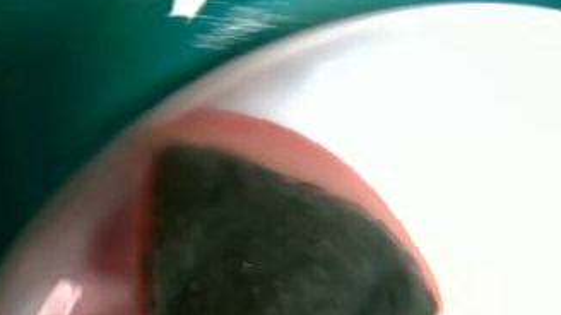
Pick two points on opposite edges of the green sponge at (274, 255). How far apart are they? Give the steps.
Physical size ~ 3.6 cm
Edge pixels: (148, 306), (370, 217)
Size in the image = sqrt((370 - 148)**2 + (306 - 217)**2) = 239 px
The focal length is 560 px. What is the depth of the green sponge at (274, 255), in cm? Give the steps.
Distance = focal length * physical size / size in the image = 560 * 3.6 / 239 = 8.4 cm
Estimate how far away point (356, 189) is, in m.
0.112
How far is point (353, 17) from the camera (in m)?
0.104
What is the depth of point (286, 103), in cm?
10.7
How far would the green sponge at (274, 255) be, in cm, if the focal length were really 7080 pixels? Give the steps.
Distance = focal length * physical size / size in the image = 7080 * 3.6 / 239 = 106.6 cm
